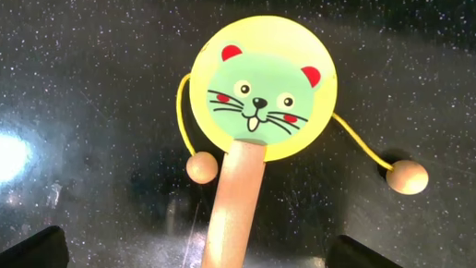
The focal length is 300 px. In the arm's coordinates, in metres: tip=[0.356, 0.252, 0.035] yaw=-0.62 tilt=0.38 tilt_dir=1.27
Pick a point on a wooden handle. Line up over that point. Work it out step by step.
Wooden handle: pixel (232, 223)
Going straight down, the gripper lands at: (204, 225)
Offset right in the picture ≈ 0.009 m
Offset up in the picture ≈ 0.003 m
Picture right, in the arm's axes = (cos(yaw), sin(yaw)) = (cos(-0.62), sin(-0.62)) = (0.814, -0.581)
Picture up, in the arm's axes = (-sin(yaw), cos(yaw)) = (0.581, 0.814)
Move = offset right × picture right + offset up × picture up = 0.009 × (0.814, -0.581) + 0.003 × (0.581, 0.814) = (0.009, -0.003) m
Target = tip + move = (0.356, 0.252) + (0.009, -0.003) = (0.365, 0.249) m
Length of the move = √(0.009² + (-0.003)²) = 0.009 m
Lined up already (within 0.02 m)? 0.009 < 0.02, so yes
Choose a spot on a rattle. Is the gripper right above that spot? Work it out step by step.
Rattle: pixel (261, 149)
Going straight down, the gripper lands at: (204, 225)
Offset right in the picture ≈ 0.018 m
Offset up in the picture ≈ 0.028 m
Picture right, in the arm's axes = (cos(yaw), sin(yaw)) = (cos(-0.62), sin(-0.62)) = (0.814, -0.581)
Picture up, in the arm's axes = (-sin(yaw), cos(yaw)) = (0.581, 0.814)
Move = offset right × picture right + offset up × picture up = 0.018 × (0.814, -0.581) + 0.028 × (0.581, 0.814) = (0.031, 0.012) m
Target = tip + move = (0.356, 0.252) + (0.031, 0.012) = (0.387, 0.264) m
Length of the move = √(0.031² + 0.012²) = 0.033 m
Lined up (within 0.02 m)? 0.033 ≥ 0.02, so no
